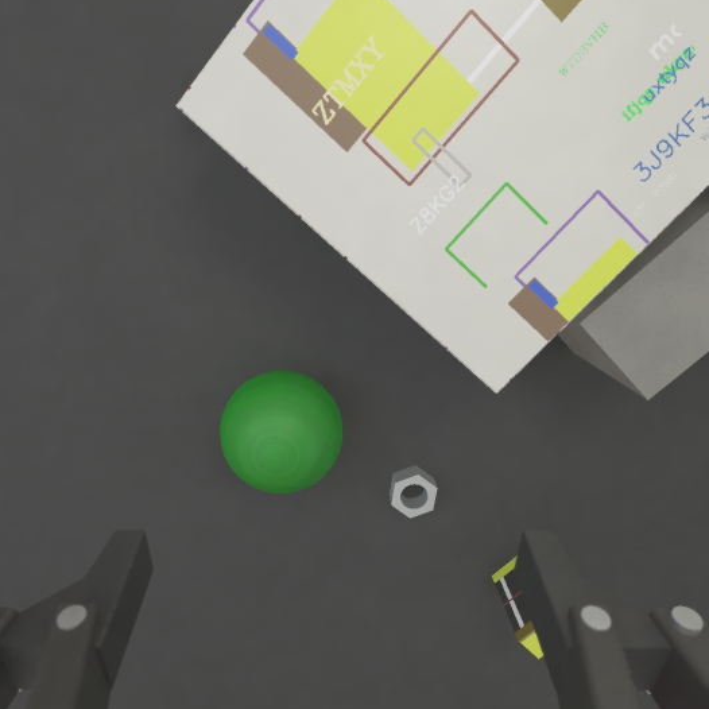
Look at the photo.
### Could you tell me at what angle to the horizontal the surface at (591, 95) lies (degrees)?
0

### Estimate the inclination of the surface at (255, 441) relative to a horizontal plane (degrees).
22

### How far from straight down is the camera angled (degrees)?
15

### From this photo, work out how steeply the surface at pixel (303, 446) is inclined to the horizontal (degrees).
26

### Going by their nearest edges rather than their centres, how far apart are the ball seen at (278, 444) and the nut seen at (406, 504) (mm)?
46

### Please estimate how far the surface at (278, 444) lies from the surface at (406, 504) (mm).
111

